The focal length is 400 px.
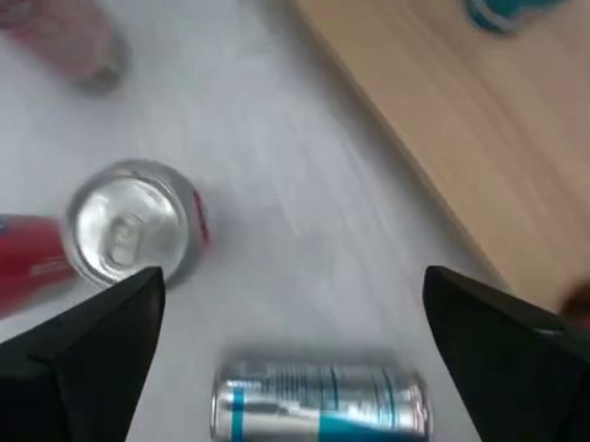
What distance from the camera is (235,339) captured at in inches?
11.51

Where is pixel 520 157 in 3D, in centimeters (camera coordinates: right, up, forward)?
(14.1, 4.0, 26.3)

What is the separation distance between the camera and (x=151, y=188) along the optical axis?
0.558ft

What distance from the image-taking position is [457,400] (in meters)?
0.30

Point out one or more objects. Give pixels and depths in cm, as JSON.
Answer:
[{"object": "blue-and-silver can", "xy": [320, 402], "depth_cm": 25.0}]

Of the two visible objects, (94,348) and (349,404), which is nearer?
(94,348)

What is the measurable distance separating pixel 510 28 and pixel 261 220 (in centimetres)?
20.2

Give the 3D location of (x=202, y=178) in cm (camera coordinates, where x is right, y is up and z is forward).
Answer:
(-6.9, 3.1, 29.0)

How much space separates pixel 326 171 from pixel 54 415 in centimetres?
25.9

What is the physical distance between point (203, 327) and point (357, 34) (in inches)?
8.88

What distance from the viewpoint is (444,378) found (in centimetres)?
30.4

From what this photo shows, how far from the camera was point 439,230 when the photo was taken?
0.30 meters

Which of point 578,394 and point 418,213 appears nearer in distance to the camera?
point 578,394

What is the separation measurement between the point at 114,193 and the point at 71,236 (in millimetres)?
26

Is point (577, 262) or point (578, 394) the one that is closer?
point (578, 394)

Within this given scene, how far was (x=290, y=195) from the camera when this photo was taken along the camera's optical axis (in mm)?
296

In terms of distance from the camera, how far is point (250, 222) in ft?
0.96

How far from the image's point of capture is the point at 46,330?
64 mm
